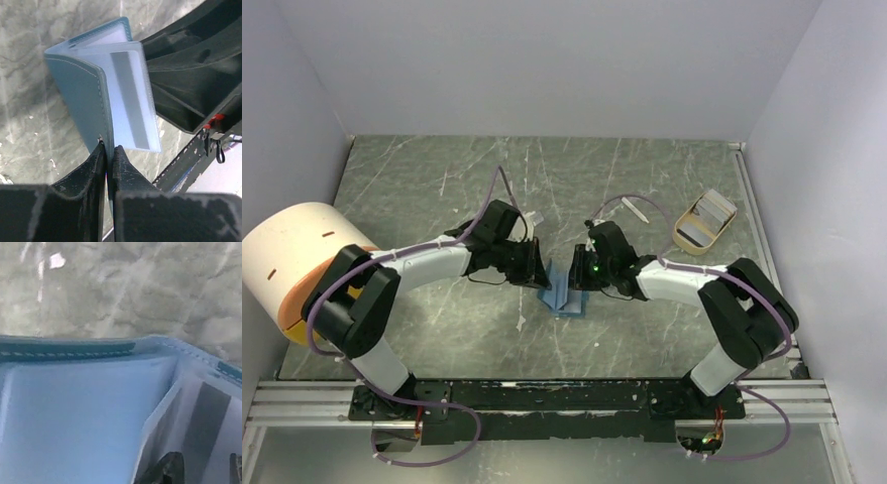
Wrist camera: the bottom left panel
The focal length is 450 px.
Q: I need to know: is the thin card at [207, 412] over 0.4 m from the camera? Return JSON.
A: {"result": false}
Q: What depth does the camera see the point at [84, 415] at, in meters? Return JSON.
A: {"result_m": 0.139}
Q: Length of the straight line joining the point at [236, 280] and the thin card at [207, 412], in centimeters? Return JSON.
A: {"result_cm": 4.5}
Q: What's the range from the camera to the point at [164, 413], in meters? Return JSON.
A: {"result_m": 0.147}
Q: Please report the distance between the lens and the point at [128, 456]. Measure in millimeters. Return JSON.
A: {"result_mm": 153}
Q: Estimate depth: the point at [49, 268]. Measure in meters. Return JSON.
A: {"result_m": 0.206}
